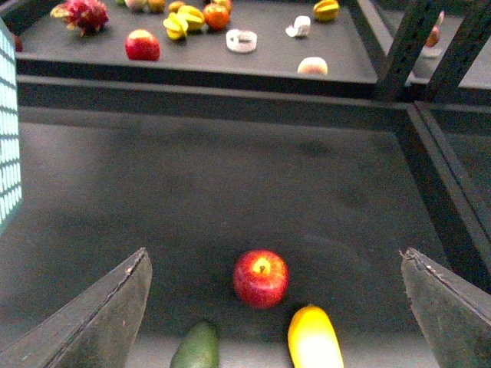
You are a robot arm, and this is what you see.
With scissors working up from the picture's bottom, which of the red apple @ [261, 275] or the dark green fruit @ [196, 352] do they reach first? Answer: The dark green fruit.
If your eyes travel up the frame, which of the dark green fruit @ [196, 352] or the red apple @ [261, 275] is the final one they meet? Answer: The red apple.
